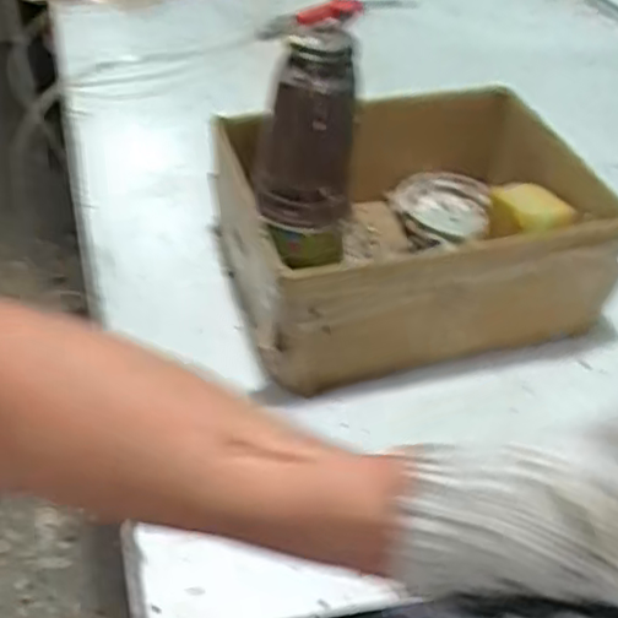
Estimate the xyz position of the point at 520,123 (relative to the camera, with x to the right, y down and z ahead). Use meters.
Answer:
(0.211, -0.185, 0.782)

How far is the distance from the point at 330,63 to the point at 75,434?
15.66 inches

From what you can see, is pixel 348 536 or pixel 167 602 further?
pixel 167 602

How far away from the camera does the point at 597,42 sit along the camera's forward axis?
123.9 cm

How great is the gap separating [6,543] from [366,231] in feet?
3.457

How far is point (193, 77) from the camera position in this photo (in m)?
1.074

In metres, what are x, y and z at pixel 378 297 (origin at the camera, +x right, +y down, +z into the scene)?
(0.053, -0.009, 0.604)

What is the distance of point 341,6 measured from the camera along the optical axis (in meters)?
1.229

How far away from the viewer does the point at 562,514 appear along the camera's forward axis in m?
0.215

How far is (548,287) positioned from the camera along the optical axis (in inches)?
25.57

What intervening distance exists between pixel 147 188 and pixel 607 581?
0.740 m

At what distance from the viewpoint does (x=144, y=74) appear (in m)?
1.044

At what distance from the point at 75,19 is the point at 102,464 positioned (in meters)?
1.175

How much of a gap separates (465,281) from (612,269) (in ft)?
0.445

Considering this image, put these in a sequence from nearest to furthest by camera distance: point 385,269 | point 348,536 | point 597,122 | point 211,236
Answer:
point 348,536
point 385,269
point 211,236
point 597,122

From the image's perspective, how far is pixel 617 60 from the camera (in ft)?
3.963

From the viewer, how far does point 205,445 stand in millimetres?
272

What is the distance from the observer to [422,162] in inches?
32.55

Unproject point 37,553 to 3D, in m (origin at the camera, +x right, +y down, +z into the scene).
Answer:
(-0.501, 0.452, 1.448)

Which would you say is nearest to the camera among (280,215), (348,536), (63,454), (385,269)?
(348,536)

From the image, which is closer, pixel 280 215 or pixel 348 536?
pixel 348 536

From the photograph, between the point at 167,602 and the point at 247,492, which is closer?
the point at 247,492

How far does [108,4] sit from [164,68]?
248 millimetres
